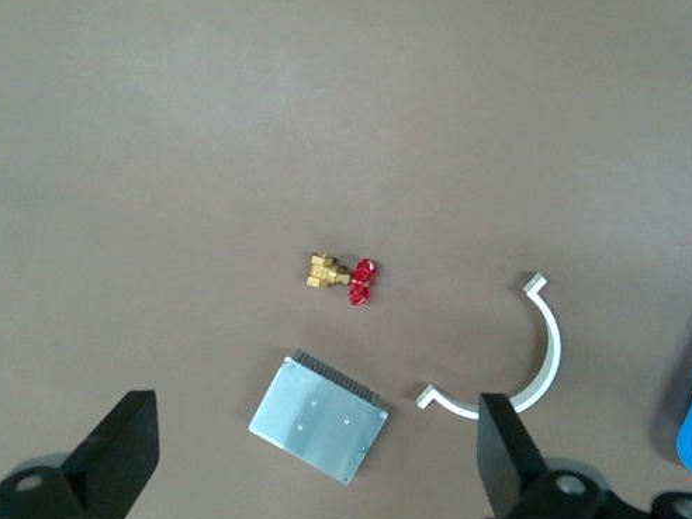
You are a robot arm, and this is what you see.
the metal box measured width	5.1 inches
the metal box camera distance	23.8 inches
